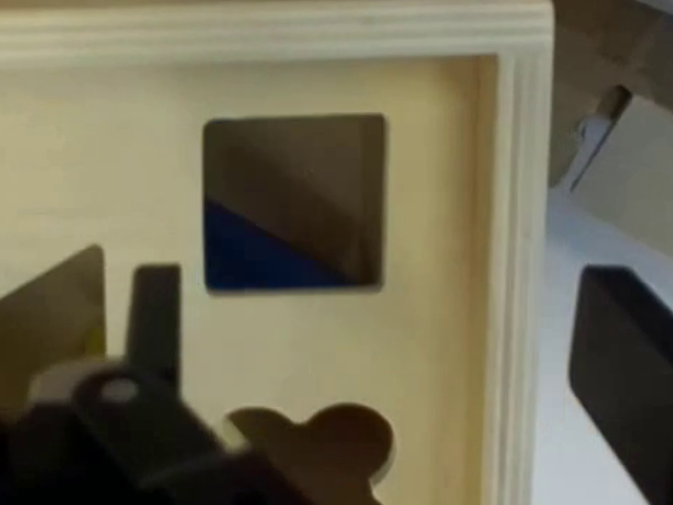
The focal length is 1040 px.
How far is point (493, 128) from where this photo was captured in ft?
0.614

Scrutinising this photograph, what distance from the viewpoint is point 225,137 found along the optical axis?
195 mm

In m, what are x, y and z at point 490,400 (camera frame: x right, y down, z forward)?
(0.028, 0.028, 0.206)

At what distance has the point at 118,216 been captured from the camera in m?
0.189

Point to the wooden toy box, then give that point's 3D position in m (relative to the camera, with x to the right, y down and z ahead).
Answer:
[134, 177], at (-0.037, -0.014, 0.186)

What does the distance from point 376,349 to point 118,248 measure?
0.054 metres

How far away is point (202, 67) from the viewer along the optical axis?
0.579 ft

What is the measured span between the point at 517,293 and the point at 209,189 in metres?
0.060

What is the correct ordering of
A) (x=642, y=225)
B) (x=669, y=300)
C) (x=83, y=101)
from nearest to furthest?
1. (x=83, y=101)
2. (x=642, y=225)
3. (x=669, y=300)

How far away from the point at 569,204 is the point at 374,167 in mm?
156

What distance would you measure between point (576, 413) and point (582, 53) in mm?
136

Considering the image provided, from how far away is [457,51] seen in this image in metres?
0.179

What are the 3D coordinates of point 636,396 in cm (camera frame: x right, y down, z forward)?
(4.1, 2.0, 15.4)

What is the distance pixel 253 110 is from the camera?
0.184 metres

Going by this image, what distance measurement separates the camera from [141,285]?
0.492 feet

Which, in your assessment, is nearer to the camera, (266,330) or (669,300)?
(266,330)

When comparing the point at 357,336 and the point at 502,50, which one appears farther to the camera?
the point at 357,336

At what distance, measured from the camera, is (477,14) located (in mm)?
176
